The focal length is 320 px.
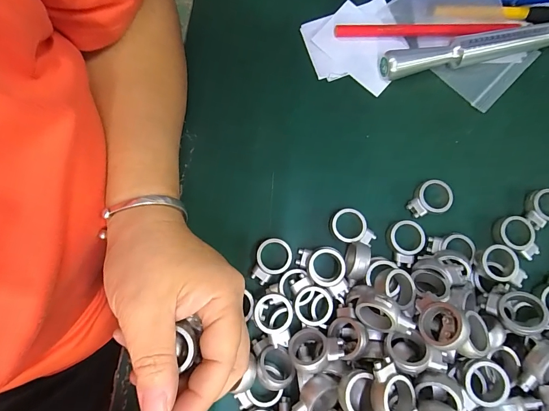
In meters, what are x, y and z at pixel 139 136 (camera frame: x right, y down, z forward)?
(-0.084, -0.043, 0.201)

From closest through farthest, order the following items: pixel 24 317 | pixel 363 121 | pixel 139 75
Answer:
pixel 24 317
pixel 139 75
pixel 363 121

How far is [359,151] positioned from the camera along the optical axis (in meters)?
0.260

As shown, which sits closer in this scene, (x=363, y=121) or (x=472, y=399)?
(x=472, y=399)

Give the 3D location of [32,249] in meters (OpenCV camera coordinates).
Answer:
(-0.118, 0.022, 0.157)

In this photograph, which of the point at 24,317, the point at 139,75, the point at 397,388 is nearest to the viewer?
the point at 24,317

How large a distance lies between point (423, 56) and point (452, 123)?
5.9 centimetres

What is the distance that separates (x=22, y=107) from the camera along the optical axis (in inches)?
5.25

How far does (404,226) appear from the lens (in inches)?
9.32

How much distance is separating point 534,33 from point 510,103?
56 mm

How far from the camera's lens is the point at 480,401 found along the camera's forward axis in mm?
187

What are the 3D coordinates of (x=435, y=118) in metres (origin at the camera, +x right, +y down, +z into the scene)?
(0.132, -0.072, 0.266)

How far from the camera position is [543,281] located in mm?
240

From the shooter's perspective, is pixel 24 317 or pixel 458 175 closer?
pixel 24 317

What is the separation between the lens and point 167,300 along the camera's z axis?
0.528ft

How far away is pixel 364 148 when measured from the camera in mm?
261

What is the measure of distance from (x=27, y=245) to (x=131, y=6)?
14.1 cm

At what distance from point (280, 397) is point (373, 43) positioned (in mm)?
282

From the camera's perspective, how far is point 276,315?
0.223m

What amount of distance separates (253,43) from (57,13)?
5.99 inches

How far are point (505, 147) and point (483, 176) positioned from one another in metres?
0.033

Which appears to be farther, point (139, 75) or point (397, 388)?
point (139, 75)

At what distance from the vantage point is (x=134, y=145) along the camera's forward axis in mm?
198
